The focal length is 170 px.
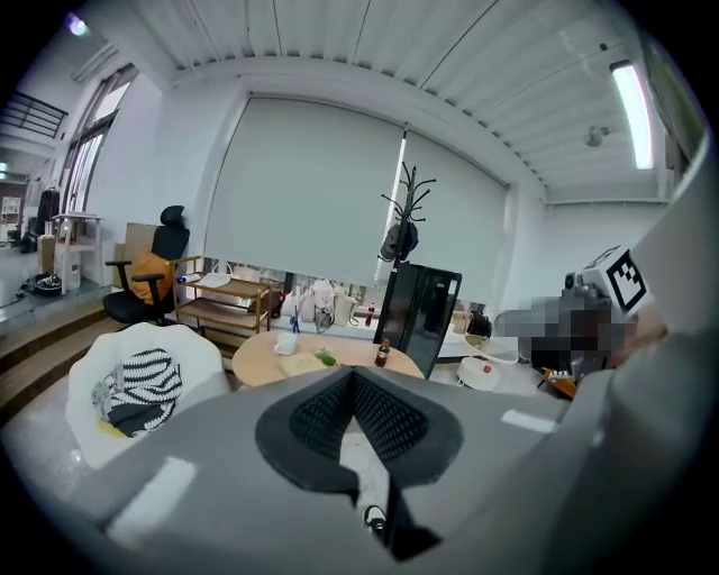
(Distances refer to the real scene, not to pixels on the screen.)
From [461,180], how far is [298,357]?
2.39 m

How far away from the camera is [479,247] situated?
1.82m

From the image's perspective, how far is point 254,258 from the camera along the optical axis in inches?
56.26

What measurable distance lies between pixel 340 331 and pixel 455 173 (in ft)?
7.14

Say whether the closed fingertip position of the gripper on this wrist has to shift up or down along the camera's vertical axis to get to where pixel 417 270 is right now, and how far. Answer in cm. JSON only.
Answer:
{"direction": "up", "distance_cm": 14.8}

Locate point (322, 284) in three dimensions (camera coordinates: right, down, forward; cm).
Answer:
(-35.0, 1.3, 190.3)

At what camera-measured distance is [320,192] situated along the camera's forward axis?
56.20 inches

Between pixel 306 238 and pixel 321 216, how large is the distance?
251 mm

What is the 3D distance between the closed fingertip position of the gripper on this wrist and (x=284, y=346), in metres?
0.80

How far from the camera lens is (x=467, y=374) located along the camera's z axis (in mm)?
1372

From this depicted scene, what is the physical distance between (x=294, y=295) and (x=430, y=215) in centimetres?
160.3

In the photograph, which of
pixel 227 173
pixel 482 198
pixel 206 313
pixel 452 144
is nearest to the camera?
pixel 206 313

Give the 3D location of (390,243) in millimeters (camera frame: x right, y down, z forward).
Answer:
(261, -289, 1169)

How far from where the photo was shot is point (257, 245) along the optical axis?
1.41 metres

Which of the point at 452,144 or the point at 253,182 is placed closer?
the point at 253,182

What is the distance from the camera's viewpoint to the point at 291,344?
79.3cm

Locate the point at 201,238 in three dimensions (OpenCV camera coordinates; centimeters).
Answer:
(-145.3, -43.1, 126.5)

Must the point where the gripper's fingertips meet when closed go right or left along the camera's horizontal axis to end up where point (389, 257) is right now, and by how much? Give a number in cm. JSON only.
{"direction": "right", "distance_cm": 25.0}

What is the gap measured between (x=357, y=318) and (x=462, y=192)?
1.90 m

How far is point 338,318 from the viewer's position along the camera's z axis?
1.46 metres

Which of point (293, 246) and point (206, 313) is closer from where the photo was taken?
point (206, 313)

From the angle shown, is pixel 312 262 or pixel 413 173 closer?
pixel 413 173

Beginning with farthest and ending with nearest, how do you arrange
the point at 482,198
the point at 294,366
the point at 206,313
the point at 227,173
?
1. the point at 482,198
2. the point at 227,173
3. the point at 206,313
4. the point at 294,366

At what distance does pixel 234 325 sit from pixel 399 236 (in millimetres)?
1242

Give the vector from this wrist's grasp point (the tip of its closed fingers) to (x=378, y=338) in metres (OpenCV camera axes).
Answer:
(0.173, 0.358, 1.107)

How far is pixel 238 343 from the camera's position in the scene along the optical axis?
4.151 ft

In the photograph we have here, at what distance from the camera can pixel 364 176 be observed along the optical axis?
1.46 m
